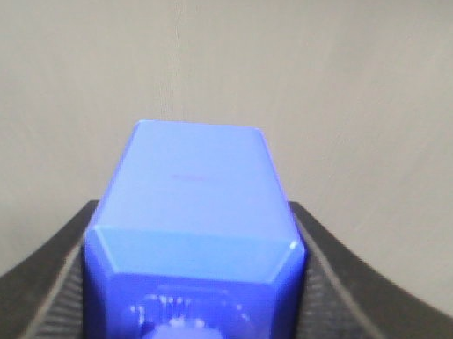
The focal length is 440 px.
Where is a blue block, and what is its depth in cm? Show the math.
Location: (193, 248)
Edges: (85, 235), (298, 235)
Apparent span = 298 - 85 = 213 px
Physical span ≈ 4.6 cm
Depth = focal length * physical span / apparent span = 440 * 4.6 / 213 = 9.5 cm
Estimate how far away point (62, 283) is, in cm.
8.0
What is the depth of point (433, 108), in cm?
38.4
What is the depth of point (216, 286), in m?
0.089
